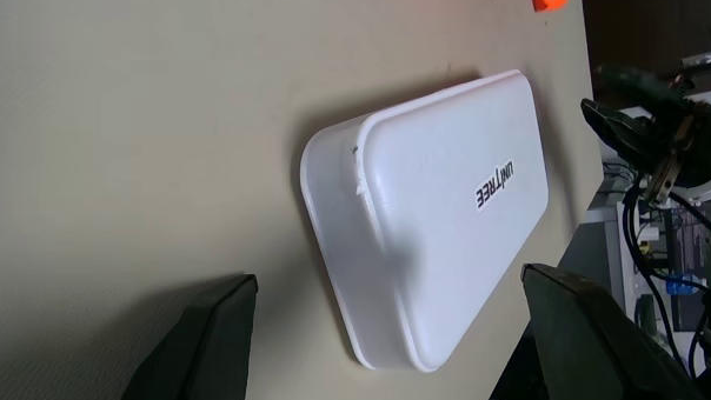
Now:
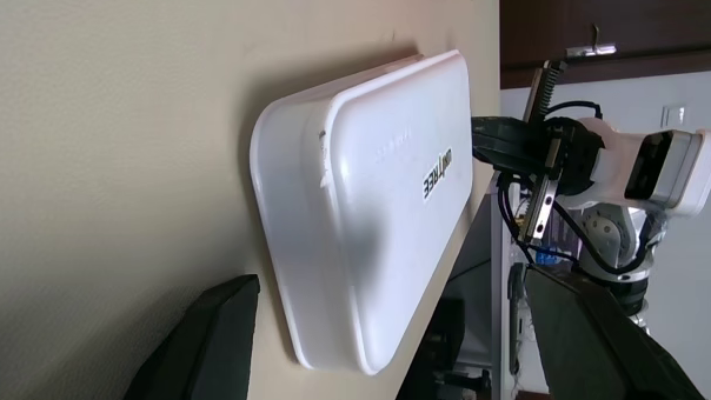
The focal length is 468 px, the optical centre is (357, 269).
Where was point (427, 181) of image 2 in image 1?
[481, 192]
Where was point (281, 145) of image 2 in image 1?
[324, 164]
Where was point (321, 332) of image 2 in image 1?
[376, 332]
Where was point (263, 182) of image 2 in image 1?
[312, 199]
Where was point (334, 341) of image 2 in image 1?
[388, 340]
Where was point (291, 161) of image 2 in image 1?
[333, 177]
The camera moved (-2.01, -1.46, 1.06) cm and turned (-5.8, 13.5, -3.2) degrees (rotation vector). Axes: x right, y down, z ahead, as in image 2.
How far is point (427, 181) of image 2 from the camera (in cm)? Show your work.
In image 1: (481, 192)
Lens distortion: small
Without the rotation = (481, 192) rotated by (5.8, -13.5, 3.2) degrees = (375, 150)
Shift in x = 375 - 427 = -52 px
Pixels from centre = 375 - 357 = 18 px
Depth = (focal length * move right - pixels from centre * move ahead) / shift = (468 * (-2.01) - 18 * 1.06) / (-52) = (-940.68 - 19.08) / (-52) = -959.76 / (-52) = 18.5 cm
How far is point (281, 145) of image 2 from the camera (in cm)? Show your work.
In image 1: (324, 164)
Lens distortion: small
Without the rotation = (324, 164) rotated by (5.8, -13.5, 3.2) degrees = (214, 102)
Shift in x = 214 - 281 = -67 px
Pixels from centre = 214 - 357 = -143 px
Depth = (focal length * move right - pixels from centre * move ahead) / shift = (468 * (-2.01) - (-143) * 1.06) / (-67) = (-940.68 - (-151.58)) / (-67) = -789.1 / (-67) = 11.8 cm
